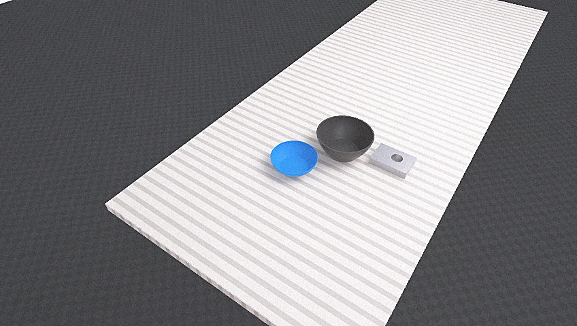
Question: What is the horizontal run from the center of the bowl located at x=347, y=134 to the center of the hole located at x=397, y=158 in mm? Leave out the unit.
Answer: 157

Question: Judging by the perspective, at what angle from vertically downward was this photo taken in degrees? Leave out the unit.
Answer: 45

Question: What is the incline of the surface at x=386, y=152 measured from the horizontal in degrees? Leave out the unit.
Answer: 0

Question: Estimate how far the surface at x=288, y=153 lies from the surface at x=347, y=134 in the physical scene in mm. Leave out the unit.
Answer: 198

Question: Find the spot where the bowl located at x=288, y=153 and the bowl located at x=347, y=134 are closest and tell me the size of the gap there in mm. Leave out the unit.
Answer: 19

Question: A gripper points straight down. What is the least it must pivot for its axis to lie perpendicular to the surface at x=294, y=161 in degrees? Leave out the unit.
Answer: 0

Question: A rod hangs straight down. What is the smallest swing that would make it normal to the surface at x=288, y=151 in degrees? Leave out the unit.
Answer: 49

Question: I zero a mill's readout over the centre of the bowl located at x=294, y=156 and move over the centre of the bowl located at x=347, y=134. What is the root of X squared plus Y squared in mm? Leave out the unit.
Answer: 162

